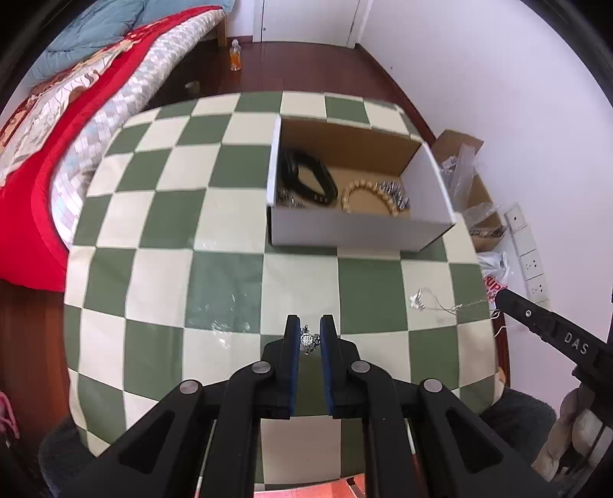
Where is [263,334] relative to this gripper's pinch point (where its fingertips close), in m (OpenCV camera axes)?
(-0.041, 0.033, 0.073)

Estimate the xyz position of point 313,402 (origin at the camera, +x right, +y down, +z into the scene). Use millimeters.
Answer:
(5, 130, 186)

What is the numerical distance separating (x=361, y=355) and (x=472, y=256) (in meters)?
0.212

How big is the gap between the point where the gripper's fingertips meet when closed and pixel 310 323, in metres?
0.086

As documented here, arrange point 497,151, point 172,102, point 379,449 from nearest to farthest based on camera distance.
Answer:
point 379,449 → point 497,151 → point 172,102

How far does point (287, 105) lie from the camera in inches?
12.73

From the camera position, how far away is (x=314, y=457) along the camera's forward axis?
6.49 inches

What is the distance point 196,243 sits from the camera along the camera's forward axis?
0.224m

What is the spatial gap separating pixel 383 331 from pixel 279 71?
5.141 feet

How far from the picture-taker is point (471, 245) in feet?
0.906

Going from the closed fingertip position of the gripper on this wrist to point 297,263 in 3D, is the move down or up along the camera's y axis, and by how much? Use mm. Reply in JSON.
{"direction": "up", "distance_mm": 31}

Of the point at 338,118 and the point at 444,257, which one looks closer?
the point at 444,257

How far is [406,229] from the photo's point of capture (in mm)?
205

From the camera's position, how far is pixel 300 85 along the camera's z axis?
42.09 inches

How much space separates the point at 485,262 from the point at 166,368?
2.636 feet

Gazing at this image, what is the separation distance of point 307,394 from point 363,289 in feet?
0.381

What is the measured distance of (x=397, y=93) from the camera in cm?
113.8

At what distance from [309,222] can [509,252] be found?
0.835 m

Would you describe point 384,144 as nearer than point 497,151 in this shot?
Yes

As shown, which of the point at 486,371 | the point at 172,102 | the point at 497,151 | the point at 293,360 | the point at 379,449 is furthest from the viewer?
the point at 172,102

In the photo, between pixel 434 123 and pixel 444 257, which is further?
pixel 434 123

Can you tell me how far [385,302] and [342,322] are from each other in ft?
0.166

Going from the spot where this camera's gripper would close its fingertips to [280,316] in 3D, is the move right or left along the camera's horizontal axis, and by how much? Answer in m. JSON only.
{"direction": "left", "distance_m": 0.025}

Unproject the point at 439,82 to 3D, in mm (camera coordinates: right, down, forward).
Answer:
(652, -879, 781)

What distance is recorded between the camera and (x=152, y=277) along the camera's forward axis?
0.668ft

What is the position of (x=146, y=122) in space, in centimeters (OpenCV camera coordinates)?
(-28.0, -23.7, 28.2)

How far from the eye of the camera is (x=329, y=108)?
0.335 metres
